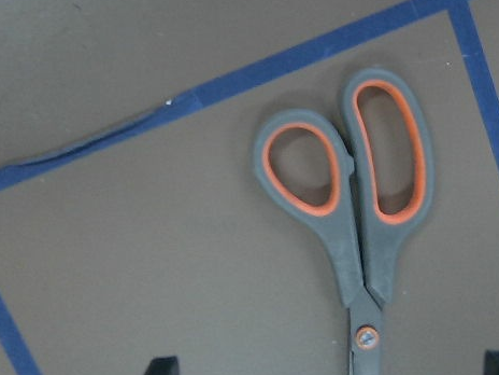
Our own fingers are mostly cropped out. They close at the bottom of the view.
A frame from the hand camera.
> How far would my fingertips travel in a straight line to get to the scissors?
7.3 cm
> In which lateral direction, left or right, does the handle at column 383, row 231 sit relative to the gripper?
right
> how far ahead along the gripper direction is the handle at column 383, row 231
6.4 cm
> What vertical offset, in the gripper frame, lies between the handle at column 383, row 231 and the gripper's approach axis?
up 3.0 cm
